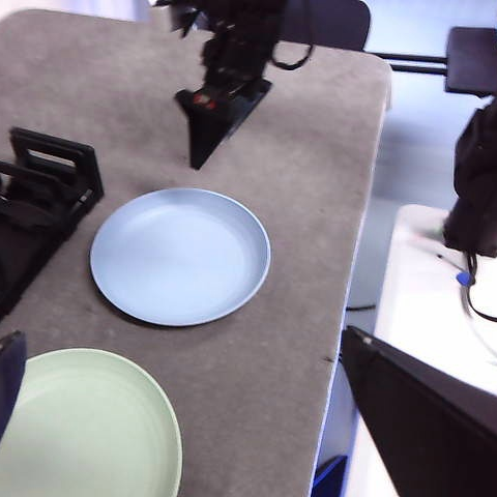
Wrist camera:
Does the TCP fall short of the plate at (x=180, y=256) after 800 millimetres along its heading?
no
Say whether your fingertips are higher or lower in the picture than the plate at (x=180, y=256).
The fingertips are lower in the picture.
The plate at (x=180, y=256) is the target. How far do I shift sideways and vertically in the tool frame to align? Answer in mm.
Shift 6 millimetres left and 128 millimetres down.
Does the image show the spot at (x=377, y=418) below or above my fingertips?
The spot at (x=377, y=418) appears below the fingertips in the image.
